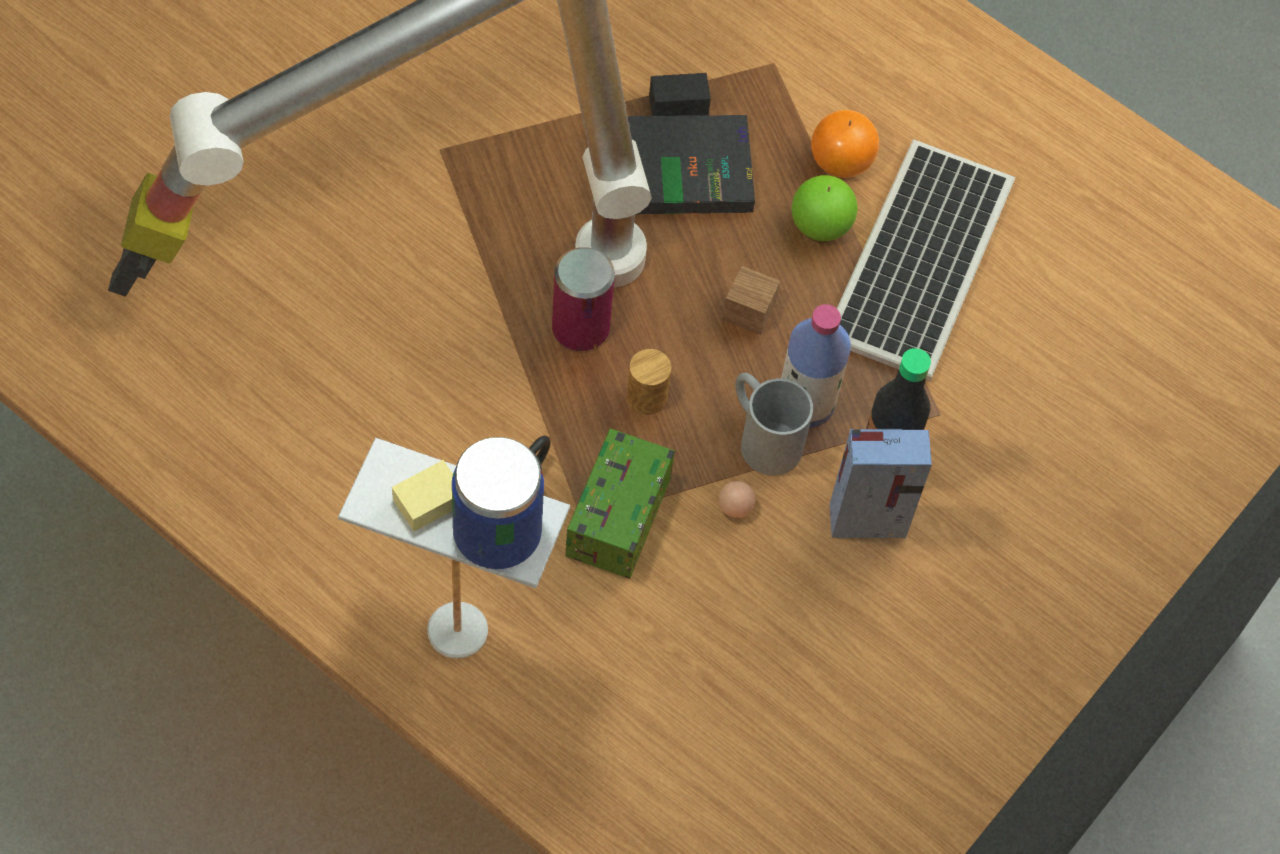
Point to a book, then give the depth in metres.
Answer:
[695, 163], 2.800 metres

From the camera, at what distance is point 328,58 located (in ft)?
7.504

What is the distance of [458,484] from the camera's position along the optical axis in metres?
2.154

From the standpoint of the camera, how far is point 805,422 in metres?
2.559

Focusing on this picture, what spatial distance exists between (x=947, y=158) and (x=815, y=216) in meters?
0.209

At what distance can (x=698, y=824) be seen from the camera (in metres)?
2.437

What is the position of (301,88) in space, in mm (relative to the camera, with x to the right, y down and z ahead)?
(-325, -325, 2293)

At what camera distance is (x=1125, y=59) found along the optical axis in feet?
13.451

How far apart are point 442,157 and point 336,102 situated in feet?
0.490

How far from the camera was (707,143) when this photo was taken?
9.234ft

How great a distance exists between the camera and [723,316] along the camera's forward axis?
8.922ft

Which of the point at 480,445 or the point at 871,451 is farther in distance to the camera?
the point at 871,451

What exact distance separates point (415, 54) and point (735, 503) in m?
0.616

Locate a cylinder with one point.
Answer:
(648, 381)

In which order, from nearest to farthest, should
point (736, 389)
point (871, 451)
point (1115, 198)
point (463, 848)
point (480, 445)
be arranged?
point (480, 445) → point (871, 451) → point (736, 389) → point (1115, 198) → point (463, 848)

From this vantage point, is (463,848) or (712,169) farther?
(463,848)

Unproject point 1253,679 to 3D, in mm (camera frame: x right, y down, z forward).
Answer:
(914, 376, 3554)

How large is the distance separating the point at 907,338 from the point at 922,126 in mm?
312

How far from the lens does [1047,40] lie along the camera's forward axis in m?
4.110
